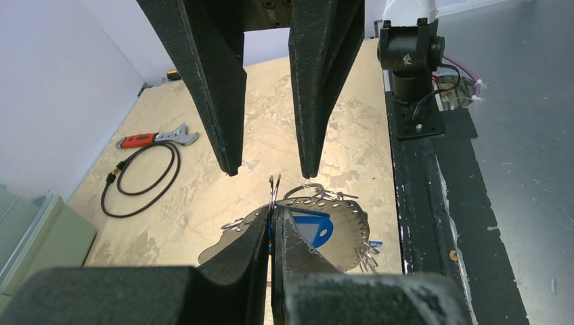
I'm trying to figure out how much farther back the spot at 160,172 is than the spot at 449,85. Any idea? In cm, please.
11.7 centimetres
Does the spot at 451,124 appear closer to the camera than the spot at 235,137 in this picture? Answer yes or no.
no
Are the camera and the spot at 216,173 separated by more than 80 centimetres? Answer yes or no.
no
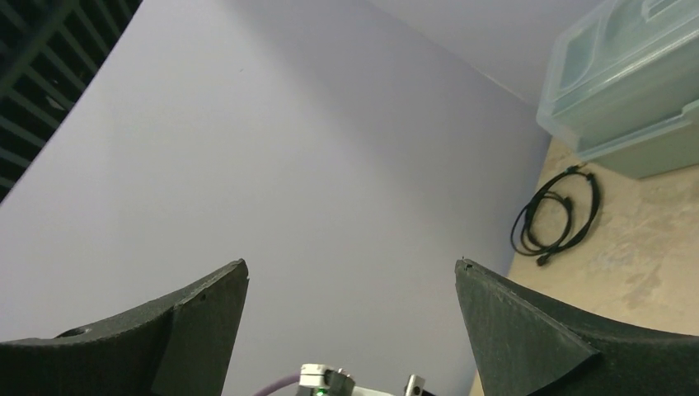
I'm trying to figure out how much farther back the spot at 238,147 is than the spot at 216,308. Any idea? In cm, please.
58.4 centimetres
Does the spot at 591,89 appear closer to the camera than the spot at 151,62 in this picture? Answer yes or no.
yes
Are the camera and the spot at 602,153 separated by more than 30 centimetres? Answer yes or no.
yes
